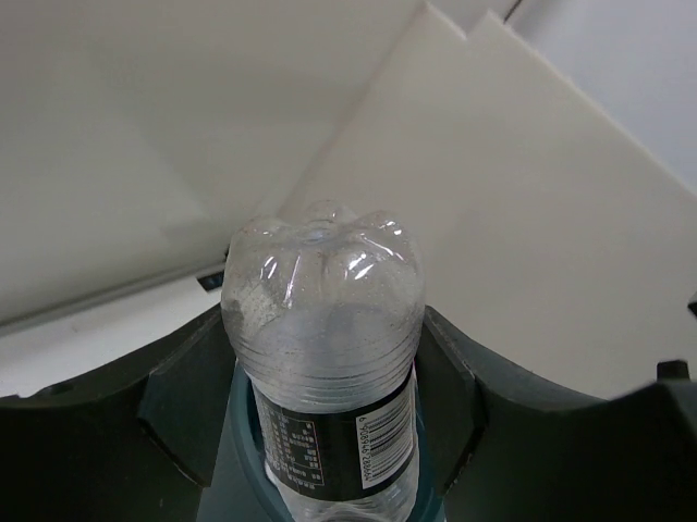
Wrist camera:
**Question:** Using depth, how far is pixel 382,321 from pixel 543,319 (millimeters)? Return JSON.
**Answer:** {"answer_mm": 576}

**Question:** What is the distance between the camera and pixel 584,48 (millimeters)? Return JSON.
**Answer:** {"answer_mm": 818}

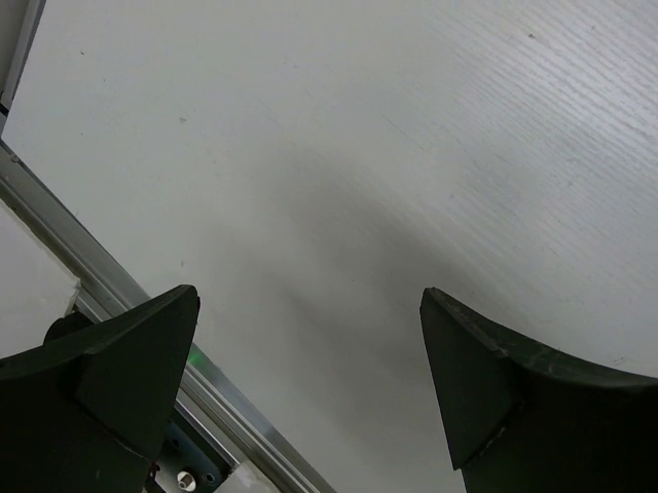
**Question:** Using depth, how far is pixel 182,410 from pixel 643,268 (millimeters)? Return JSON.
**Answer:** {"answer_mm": 337}

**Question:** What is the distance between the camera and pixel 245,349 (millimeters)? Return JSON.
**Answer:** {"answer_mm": 299}

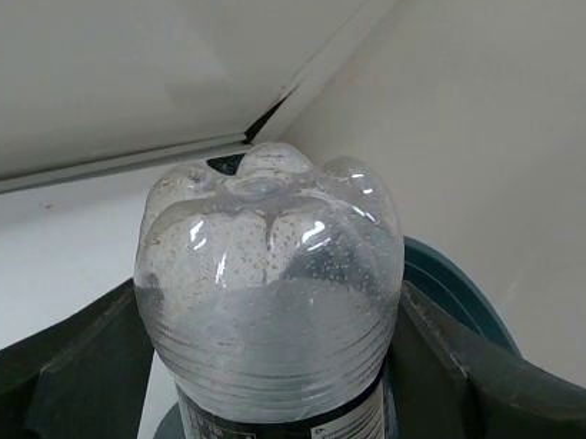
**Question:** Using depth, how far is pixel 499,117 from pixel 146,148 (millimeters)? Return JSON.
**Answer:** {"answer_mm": 390}

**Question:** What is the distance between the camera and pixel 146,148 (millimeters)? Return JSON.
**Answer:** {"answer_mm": 637}

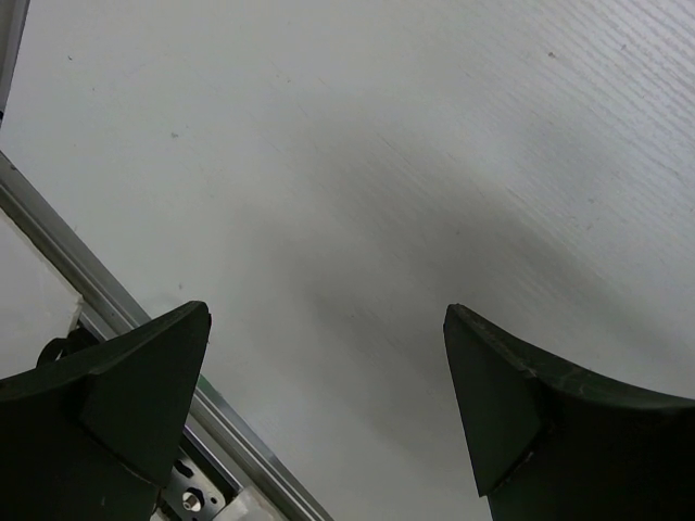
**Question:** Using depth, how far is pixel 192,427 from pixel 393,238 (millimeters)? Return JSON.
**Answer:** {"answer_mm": 246}

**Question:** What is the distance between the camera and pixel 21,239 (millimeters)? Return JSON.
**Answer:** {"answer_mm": 370}

